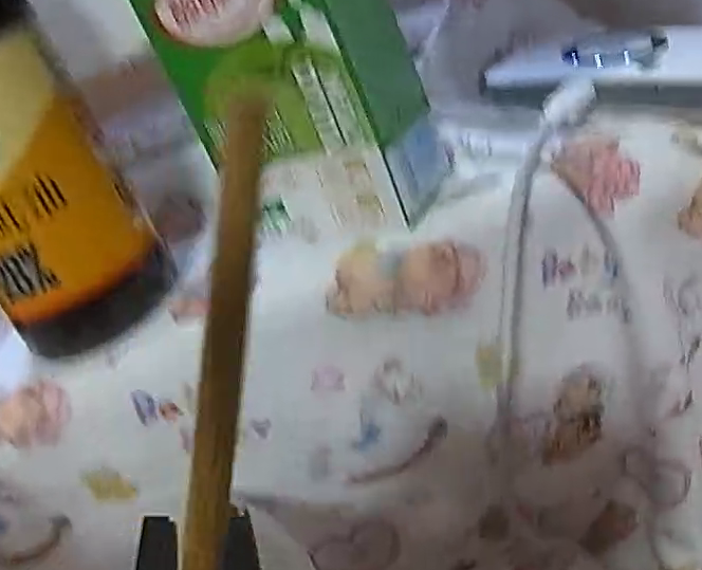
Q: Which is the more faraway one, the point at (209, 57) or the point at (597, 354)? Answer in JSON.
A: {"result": "point at (597, 354)"}
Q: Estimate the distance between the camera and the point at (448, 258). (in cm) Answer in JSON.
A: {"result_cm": 18.6}
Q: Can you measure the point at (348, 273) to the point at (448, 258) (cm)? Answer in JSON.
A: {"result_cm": 3.0}
